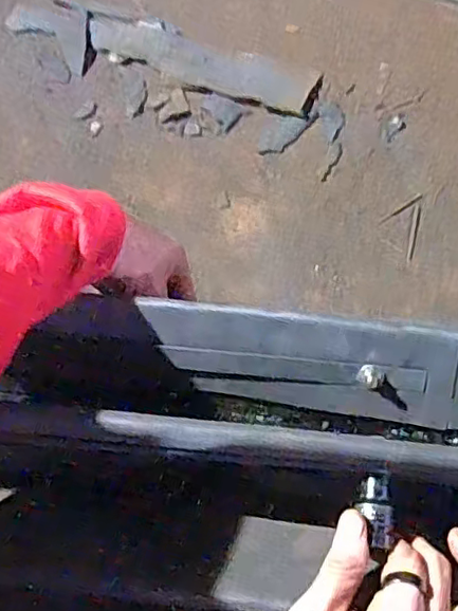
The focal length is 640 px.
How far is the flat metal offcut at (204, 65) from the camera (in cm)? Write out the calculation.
Edge pixels: (90, 31), (314, 98)
True size ~ 27.4 cm
Apparent size = sqrt((314 - 90)**2 + (98 - 31)**2) = 234 px
Distance from the camera = focal length * true size / apparent size = 640 * 27.4 / 234 = 74.9 cm
